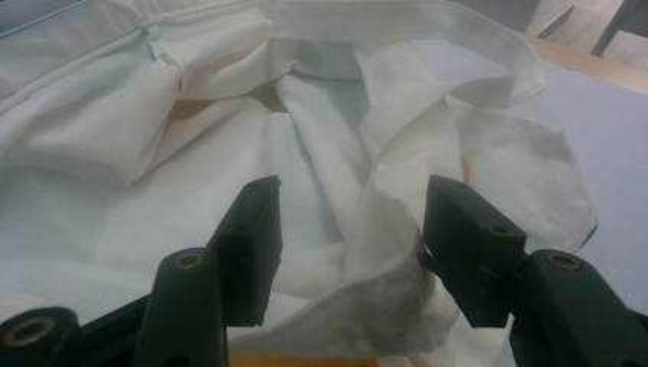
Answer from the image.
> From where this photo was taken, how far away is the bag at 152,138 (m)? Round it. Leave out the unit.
0.20
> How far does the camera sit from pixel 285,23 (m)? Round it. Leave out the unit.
0.21
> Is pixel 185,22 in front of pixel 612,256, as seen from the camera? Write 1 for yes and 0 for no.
0
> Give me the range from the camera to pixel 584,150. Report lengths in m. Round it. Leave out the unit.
0.25
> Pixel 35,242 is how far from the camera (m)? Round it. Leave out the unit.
0.19
